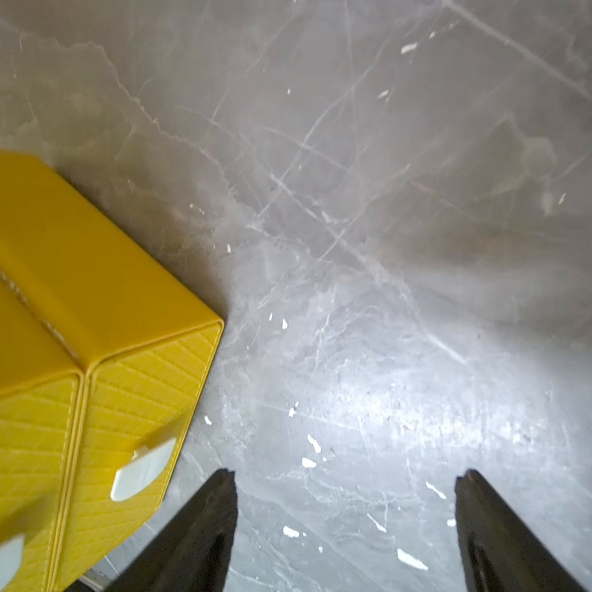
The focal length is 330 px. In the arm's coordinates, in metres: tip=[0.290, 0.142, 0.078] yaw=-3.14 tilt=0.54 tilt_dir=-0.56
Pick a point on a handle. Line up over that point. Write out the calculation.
Handle: pixel (137, 473)
Spot straight below the gripper: (409, 386)
Offset right in the picture ≈ -0.148 m
Offset up in the picture ≈ -0.067 m
Picture right, in the arm's axes = (cos(yaw), sin(yaw)) = (cos(-3.14), sin(-3.14)) = (-1.000, -0.002)
Picture up, in the arm's axes = (-sin(yaw), cos(yaw)) = (0.002, -1.000)
Move = offset right × picture right + offset up × picture up = -0.148 × (-1.000, -0.002) + (-0.067) × (0.002, -1.000) = (0.148, 0.067) m
New position = tip + move = (0.290, 0.142) + (0.148, 0.067) = (0.438, 0.209) m
Length of the move = √(0.148² + 0.067²) = 0.162 m
Lined up before moving (within 0.02 m)? 0.162 ≥ 0.02, so no
